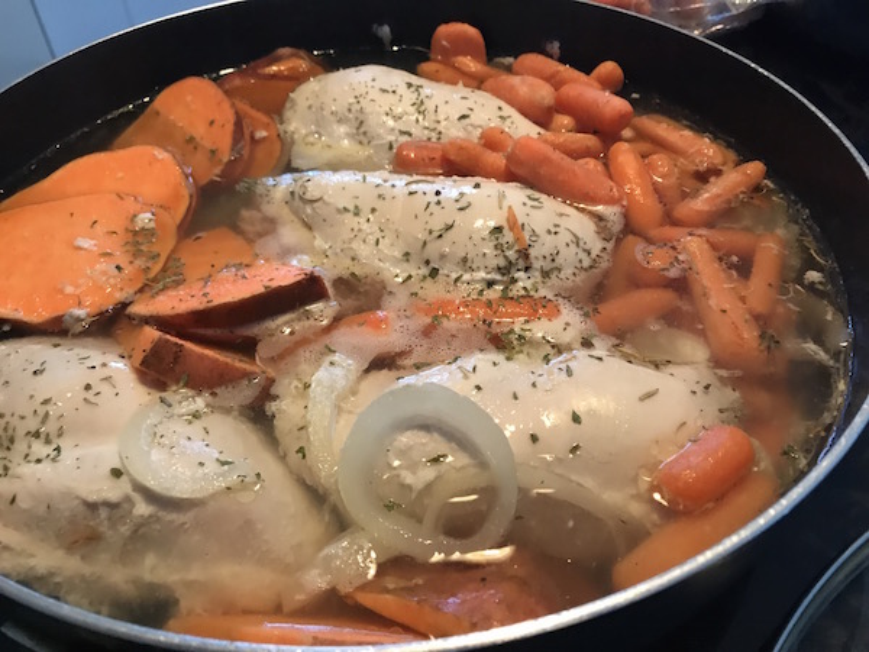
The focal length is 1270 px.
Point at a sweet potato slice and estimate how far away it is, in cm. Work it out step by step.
Pixel: (231, 296)
Edge pixels: (128, 313), (322, 281)
Size in the image = √((322 - 128)² + (313 - 281)²) = 197 px
True size ≈ 6.8 cm
Distance from the camera = focal length · true size / size in the image = 1270 · 6.8 / 197 = 43.8 cm
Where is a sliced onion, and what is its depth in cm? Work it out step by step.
Pixel: (446, 425)
Edge pixels: (349, 432), (514, 509)
Size in the image = √((514 - 349)² + (509 - 432)²) = 182 px
True size ≈ 5.6 cm
Distance from the camera = focal length · true size / size in the image = 1270 · 5.6 / 182 = 39.1 cm
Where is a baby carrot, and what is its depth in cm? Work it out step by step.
Pixel: (695, 531)
Edge pixels: (613, 581), (777, 481)
Size in the image = √((777 - 613)² + (581 - 481)²) = 192 px
True size ≈ 5.9 cm
Distance from the camera = focal length · true size / size in the image = 1270 · 5.9 / 192 = 39.0 cm
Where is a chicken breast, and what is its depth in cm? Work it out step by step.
Pixel: (438, 232)
Edge pixels: (258, 206), (609, 252)
Size in the image = √((609 - 258)² + (252 - 206)²) = 354 px
True size ≈ 13.3 cm
Distance from the camera = focal length · true size / size in the image = 1270 · 13.3 / 354 = 47.7 cm
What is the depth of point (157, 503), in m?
0.390
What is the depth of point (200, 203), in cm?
51.8
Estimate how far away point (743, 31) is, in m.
0.587
